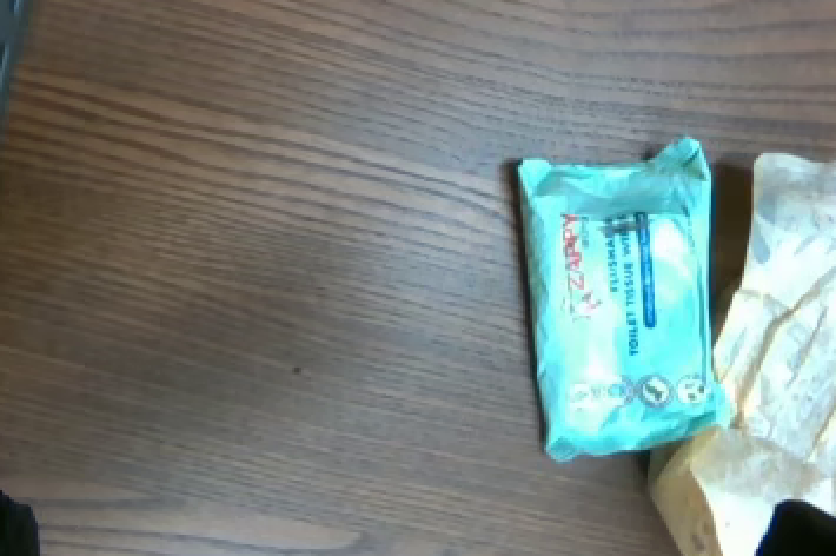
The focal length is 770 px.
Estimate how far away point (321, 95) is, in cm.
31.4
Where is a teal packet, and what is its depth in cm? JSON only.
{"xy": [613, 217], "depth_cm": 30.6}
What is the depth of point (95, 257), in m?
0.310
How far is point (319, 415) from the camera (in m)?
0.326
